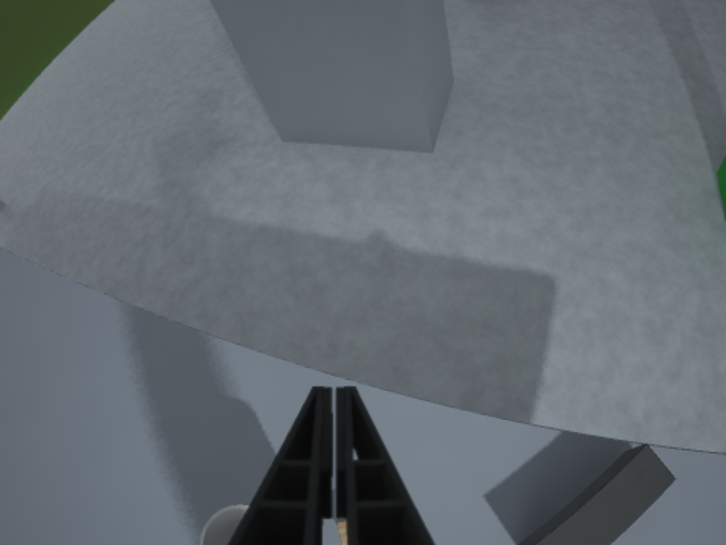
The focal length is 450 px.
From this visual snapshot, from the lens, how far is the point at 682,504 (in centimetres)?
29.0

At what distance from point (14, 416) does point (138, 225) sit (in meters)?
1.475

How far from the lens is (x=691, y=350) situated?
1.051m

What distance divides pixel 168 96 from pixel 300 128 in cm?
115.7

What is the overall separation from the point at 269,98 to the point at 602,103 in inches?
53.56

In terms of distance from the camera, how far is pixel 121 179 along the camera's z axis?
2016 mm

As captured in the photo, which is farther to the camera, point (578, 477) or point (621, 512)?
point (578, 477)

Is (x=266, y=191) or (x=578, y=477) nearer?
(x=578, y=477)

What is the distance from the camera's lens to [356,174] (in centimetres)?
164.8

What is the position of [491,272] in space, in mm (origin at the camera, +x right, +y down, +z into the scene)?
(395, 3, 1332)

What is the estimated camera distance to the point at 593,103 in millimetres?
1570

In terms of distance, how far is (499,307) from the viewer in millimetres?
1273

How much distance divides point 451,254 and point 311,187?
2.019 ft

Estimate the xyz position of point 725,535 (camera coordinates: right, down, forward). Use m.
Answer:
(0.331, 0.243, 0.261)

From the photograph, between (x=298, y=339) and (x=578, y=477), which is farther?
(x=298, y=339)

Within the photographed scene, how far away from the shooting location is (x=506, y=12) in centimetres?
199.8

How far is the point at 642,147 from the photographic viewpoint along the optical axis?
1.416 m
